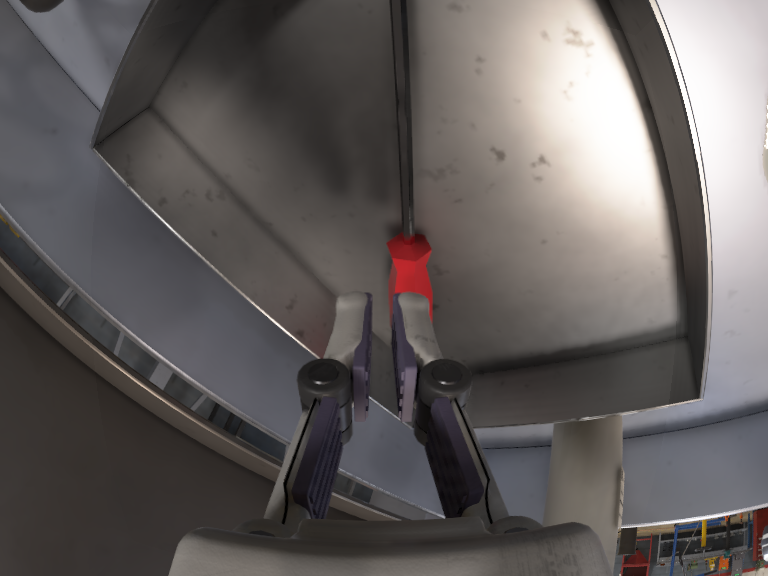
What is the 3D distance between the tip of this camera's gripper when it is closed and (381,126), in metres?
0.09

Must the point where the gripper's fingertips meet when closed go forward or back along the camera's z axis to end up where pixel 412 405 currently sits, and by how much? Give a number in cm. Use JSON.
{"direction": "back", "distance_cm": 2.4}

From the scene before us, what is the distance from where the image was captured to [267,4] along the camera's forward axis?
118 millimetres

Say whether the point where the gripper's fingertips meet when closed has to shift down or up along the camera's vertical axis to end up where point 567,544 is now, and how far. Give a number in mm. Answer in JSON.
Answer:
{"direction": "down", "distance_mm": 21}

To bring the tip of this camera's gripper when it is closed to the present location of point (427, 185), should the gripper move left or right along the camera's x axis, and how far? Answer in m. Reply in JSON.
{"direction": "right", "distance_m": 0.021}

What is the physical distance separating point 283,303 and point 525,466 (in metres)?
0.33

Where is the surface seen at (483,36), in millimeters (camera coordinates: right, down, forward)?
(36, -92, 112)

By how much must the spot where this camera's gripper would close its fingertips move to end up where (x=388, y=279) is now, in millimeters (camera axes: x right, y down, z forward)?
(3, -24, 95)

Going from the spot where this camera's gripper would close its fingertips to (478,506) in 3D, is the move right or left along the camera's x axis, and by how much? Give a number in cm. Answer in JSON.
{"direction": "right", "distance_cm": 2.1}

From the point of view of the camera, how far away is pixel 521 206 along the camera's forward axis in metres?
0.16

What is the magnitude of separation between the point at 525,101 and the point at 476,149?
3.1cm

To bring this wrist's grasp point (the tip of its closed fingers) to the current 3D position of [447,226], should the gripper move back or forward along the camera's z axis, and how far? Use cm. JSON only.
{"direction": "forward", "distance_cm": 5.1}

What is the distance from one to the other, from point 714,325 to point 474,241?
0.578 feet

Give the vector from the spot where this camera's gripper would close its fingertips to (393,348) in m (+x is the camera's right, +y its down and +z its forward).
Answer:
(0.004, 0.004, 0.007)

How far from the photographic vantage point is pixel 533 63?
11.3cm

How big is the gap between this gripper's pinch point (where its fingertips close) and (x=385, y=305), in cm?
11.6

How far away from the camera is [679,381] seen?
173mm

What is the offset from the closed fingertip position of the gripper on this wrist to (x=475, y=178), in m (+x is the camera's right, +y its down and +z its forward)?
(0.042, -0.068, 0.025)

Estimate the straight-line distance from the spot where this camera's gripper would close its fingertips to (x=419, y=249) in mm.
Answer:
65

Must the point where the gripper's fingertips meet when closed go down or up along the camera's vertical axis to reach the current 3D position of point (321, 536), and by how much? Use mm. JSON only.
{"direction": "down", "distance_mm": 21}
